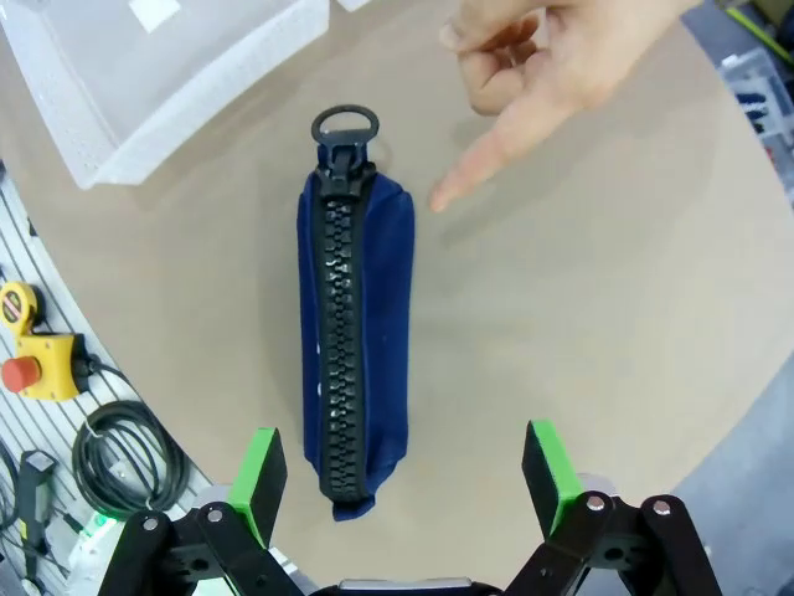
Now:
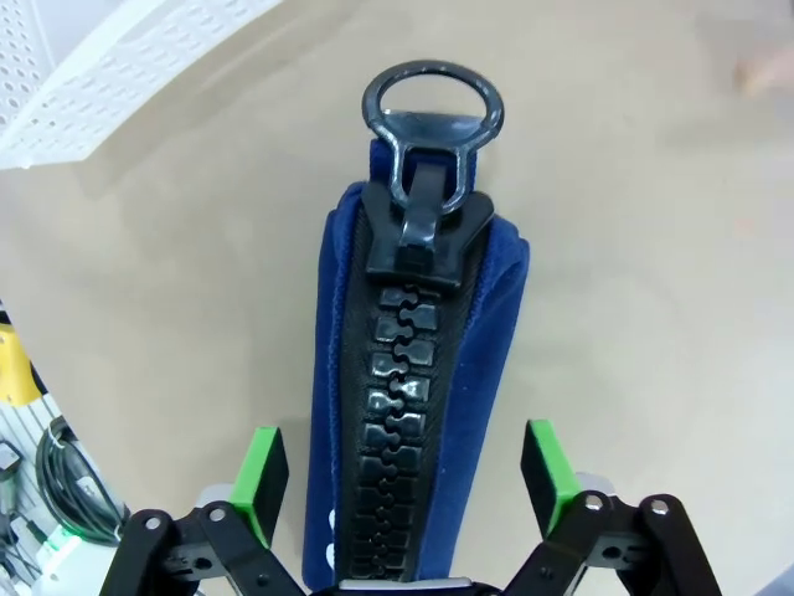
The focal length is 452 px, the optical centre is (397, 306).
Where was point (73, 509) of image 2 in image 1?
[107, 495]
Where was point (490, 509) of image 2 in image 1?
[426, 382]
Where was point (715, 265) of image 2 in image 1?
[548, 197]
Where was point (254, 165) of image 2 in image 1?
[252, 178]
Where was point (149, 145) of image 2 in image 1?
[183, 173]
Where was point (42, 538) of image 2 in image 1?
[78, 528]
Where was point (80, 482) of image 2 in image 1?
[113, 468]
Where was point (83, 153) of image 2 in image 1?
[139, 179]
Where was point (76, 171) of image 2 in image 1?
[131, 194]
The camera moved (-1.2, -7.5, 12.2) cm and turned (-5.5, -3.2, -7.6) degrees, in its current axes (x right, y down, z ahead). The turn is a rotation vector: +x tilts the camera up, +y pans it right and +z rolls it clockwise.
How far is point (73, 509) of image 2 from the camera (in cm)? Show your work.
Same point in image 1: (107, 495)
Lens distortion: too large to triangulate
Depth by eye ≈ 34.7 cm
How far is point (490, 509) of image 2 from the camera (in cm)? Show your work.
Same point in image 1: (426, 382)
Lens distortion: too large to triangulate
Depth by eye ≈ 20.9 cm
